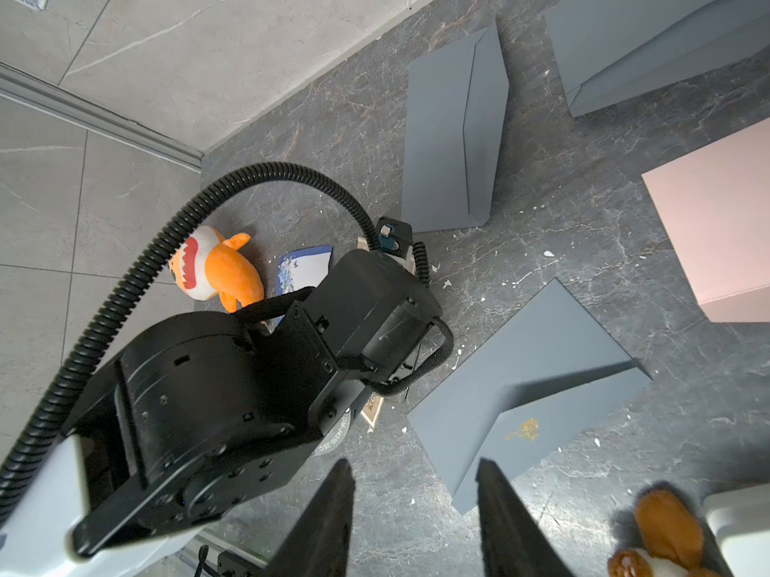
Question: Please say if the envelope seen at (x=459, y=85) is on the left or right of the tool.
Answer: My answer: right.

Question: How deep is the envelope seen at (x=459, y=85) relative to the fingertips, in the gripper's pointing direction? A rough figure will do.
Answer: Close to 38 cm.

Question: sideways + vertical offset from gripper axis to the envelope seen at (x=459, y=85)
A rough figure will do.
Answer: It's 4 cm to the right and 12 cm up.

